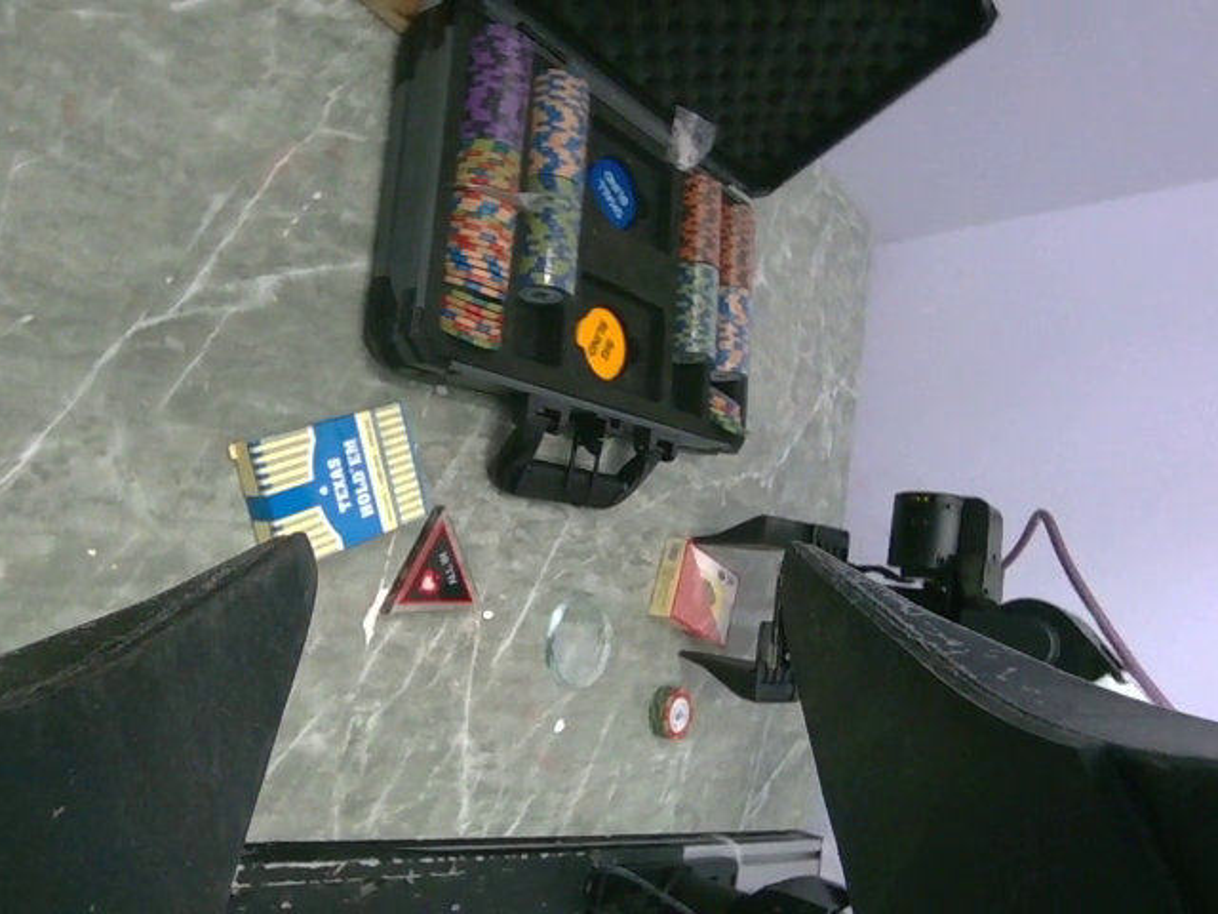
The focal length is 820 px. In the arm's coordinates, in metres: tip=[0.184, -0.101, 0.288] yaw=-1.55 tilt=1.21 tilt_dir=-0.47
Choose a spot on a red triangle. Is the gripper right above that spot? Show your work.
Red triangle: at (429, 585)
Where the gripper would land: (16, 535)
Error right in the picture ≈ 0.204 m
Error up in the picture ≈ -0.028 m
Picture right, in the arm's axes = (cos(yaw), sin(yaw)) = (cos(-1.55), sin(-1.55)) = (0.021, -1.000)
Picture up, in the arm's axes = (-sin(yaw), cos(yaw)) = (1.000, 0.021)
Move = error right × picture right + error up × picture up = 0.204 × (0.021, -1.000) + (-0.028) × (1.000, 0.021) = (-0.024, -0.205) m
Target = tip + move = (0.184, -0.101) + (-0.024, -0.205) = (0.160, -0.306) m
Length of the move = √((-0.024)² + (-0.205)²) = 0.206 m
Lined up (within 0.02 m)? 0.206 ≥ 0.02, so no
